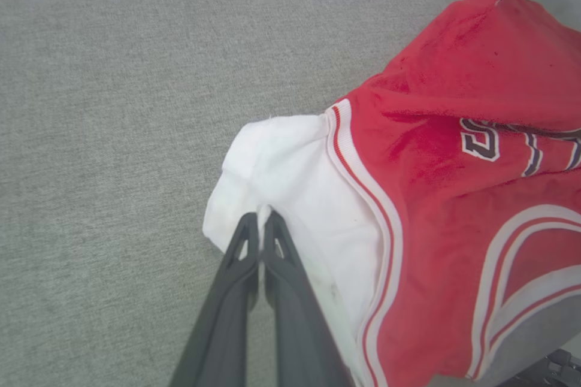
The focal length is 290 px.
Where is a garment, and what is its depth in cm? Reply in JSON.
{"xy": [430, 245], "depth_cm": 16.4}
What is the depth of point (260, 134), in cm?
16.9
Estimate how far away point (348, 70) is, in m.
0.204
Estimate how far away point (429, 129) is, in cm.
18.8
